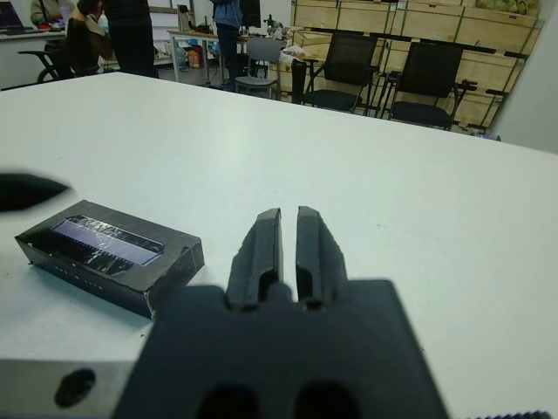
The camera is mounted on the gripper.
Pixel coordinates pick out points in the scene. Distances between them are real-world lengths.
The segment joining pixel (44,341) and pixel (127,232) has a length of eight centimetres.
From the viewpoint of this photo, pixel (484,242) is twenty-five centimetres away.
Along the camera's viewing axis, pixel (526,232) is twenty-seven centimetres out.
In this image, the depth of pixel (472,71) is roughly two hundred twenty-four centimetres.
